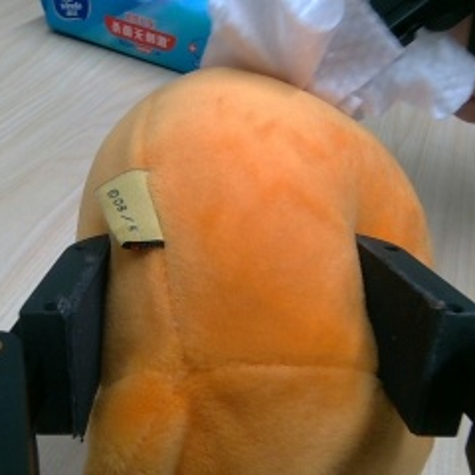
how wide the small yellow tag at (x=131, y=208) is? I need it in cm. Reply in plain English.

The physical width of the small yellow tag at (x=131, y=208) comes out to 1.0 centimetres.

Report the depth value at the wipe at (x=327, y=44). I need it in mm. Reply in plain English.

The estimated depth of the wipe at (x=327, y=44) from the camera is 115 millimetres.

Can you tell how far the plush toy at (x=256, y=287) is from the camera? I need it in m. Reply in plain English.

In this image, the depth of the plush toy at (x=256, y=287) is roughly 0.079 metres.

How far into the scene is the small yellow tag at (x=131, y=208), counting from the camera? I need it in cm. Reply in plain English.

The camera is separated from the small yellow tag at (x=131, y=208) by 8.5 centimetres.

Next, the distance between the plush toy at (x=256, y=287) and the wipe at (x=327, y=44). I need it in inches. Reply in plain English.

The direct distance between the plush toy at (x=256, y=287) and the wipe at (x=327, y=44) works out to 2.9 inches.

